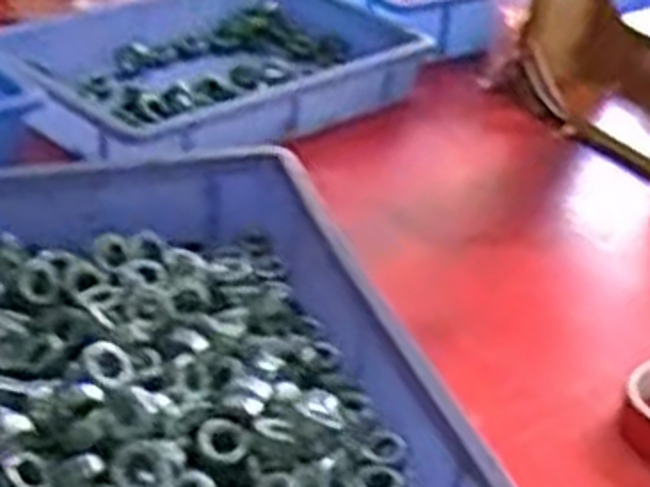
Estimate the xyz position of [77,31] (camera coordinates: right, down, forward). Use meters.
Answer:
(-0.239, -0.205, 1.251)

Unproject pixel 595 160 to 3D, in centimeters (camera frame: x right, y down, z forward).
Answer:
(26.3, -8.0, 121.5)

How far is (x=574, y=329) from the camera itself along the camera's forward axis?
0.98 metres

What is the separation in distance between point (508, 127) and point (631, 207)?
143mm

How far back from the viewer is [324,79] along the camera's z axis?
113.6 centimetres

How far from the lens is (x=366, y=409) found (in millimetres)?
759

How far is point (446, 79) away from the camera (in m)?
1.24

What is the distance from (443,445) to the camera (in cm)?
71.1

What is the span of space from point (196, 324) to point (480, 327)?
0.28m

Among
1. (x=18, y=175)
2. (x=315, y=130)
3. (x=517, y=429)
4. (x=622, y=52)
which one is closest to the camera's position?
(x=517, y=429)

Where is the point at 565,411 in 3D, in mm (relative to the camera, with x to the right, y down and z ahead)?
(158, 110, 816)

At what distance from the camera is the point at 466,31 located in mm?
1283

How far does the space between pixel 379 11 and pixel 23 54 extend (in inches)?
13.51

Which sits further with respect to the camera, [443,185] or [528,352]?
[443,185]

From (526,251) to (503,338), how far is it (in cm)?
9.7

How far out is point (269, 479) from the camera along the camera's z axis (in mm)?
689

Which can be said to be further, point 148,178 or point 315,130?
point 315,130

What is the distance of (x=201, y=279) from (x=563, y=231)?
0.36 meters

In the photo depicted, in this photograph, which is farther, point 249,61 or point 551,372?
point 249,61

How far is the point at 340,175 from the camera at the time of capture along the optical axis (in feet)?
3.73

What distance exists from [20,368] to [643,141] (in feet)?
2.58

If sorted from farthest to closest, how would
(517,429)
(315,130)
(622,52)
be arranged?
1. (622,52)
2. (315,130)
3. (517,429)

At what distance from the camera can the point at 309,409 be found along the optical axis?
0.71 m
